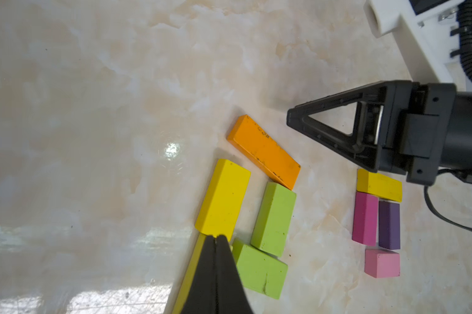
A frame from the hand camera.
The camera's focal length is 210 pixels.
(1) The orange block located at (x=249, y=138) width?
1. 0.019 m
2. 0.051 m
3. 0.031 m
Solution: 3. 0.031 m
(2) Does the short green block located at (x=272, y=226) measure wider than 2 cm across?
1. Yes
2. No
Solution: 1. Yes
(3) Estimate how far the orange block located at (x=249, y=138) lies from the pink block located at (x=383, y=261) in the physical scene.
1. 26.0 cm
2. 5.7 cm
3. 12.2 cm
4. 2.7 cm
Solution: 1. 26.0 cm
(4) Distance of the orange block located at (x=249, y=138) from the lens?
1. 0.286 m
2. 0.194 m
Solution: 2. 0.194 m
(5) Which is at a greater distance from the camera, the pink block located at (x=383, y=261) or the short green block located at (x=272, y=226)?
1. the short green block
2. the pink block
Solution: 2. the pink block
